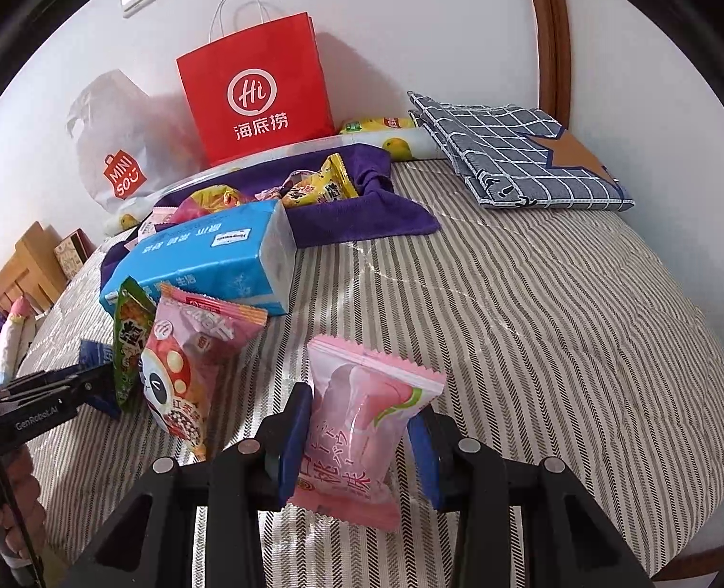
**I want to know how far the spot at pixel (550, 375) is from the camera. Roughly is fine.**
0.14 m

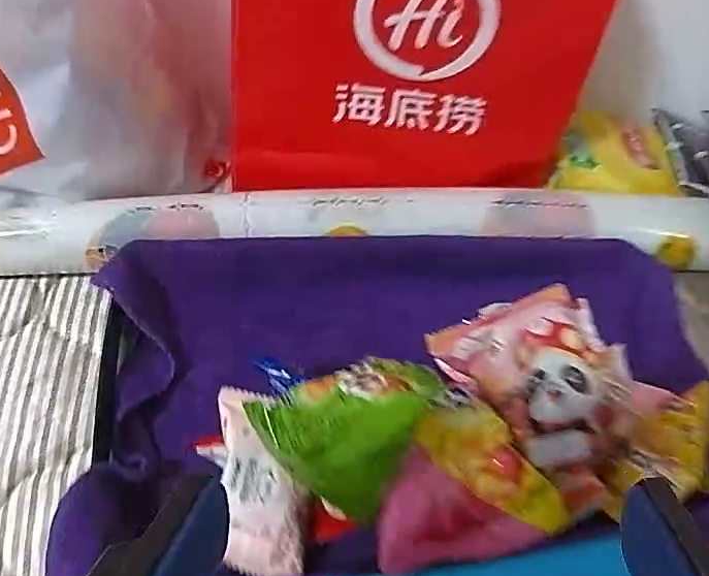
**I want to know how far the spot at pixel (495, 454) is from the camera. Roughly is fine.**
0.27 m

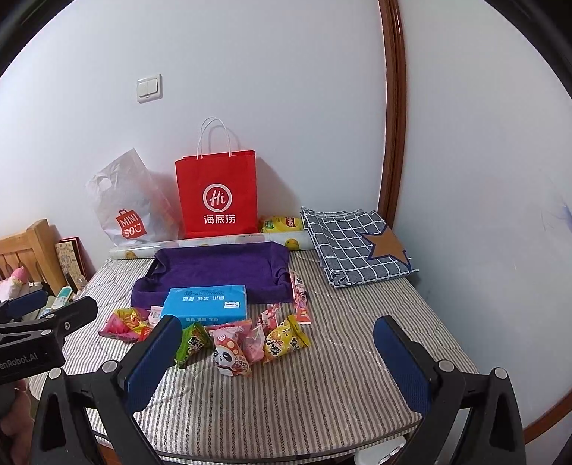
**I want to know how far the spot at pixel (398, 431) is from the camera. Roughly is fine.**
0.20 m

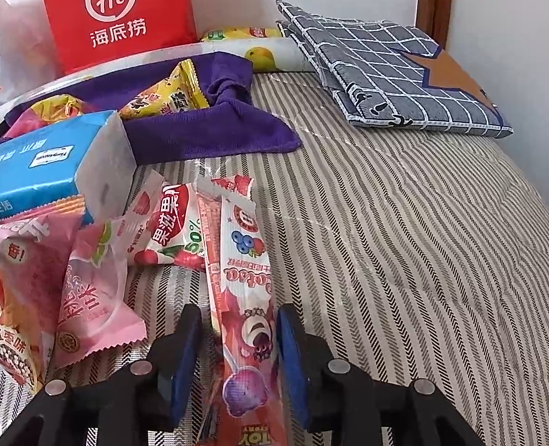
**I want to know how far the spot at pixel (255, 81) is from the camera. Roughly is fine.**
0.35 m

